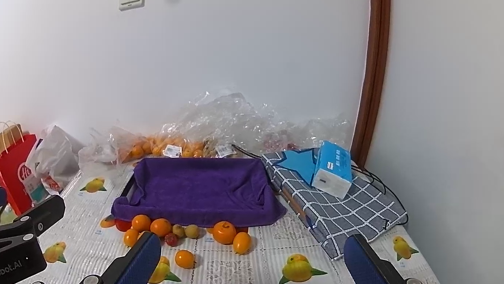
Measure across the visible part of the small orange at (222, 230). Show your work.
Real size ≈ 4.2 cm
Edges: (213, 227), (234, 236)
Size in the image = √((234 − 213)² + (236 − 227)²) = 23 px
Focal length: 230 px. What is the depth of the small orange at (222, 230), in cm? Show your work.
Depth = focal length × real size / size in the image = 230 × 4.2 / 23 = 42.0 cm
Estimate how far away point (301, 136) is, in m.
0.72
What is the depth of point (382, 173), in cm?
68.2
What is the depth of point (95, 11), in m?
0.46
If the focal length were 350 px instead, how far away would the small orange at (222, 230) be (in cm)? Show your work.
Depth = focal length × real size / size in the image = 350 × 4.2 / 23 = 63.9 cm
